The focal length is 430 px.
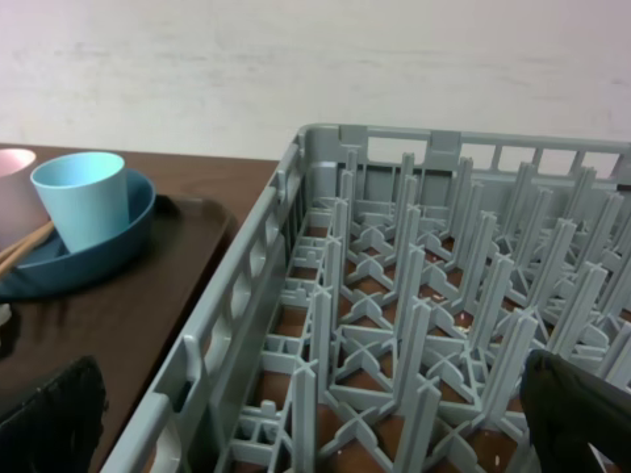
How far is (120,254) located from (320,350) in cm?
22.4

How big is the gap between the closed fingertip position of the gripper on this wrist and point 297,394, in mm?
103

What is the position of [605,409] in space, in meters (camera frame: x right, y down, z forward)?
(0.047, 0.028, 0.070)

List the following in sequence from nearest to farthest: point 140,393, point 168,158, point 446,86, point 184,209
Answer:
point 140,393, point 184,209, point 446,86, point 168,158

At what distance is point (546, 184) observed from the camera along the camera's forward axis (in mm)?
419

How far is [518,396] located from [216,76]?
0.507m

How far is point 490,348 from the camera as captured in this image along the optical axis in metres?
0.303

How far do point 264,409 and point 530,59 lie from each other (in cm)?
49.8

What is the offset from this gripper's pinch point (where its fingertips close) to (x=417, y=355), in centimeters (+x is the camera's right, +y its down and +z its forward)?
(6.0, 3.2, 14.4)

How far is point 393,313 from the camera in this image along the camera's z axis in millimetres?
342

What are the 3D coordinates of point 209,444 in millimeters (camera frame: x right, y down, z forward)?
(-53, 104, 211)

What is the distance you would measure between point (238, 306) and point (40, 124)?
574 millimetres

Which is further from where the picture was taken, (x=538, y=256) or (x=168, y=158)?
(x=168, y=158)

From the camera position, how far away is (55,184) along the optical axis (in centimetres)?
37.2

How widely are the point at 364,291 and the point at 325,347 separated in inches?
5.22

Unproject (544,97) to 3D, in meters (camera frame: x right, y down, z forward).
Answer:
(0.283, -0.171, 0.530)

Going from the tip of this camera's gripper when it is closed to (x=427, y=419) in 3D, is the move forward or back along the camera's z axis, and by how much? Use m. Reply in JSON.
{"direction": "forward", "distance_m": 0.092}

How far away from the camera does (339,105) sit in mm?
566

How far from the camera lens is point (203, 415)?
20.4 cm

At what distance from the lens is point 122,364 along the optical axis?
296 millimetres

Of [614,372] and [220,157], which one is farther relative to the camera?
[220,157]

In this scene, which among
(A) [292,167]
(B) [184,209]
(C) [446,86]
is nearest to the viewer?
(A) [292,167]

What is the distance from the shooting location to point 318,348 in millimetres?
242

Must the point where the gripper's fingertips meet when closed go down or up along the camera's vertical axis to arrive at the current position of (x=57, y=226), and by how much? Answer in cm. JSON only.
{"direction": "up", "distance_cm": 4.3}

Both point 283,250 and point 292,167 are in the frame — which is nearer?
point 283,250

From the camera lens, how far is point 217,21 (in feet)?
1.746

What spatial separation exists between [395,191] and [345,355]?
0.764 ft
